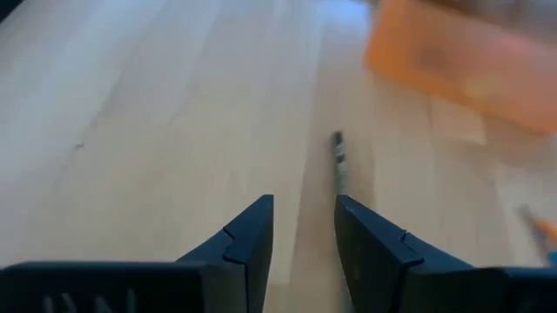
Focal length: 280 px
Please report the left/right offset of the dark thin pencil seen at (341, 165) from the gripper.
Answer:
right: 2.9 cm
I want to know how far the dark thin pencil seen at (341, 165) is from the camera.
Answer:
18.6 cm
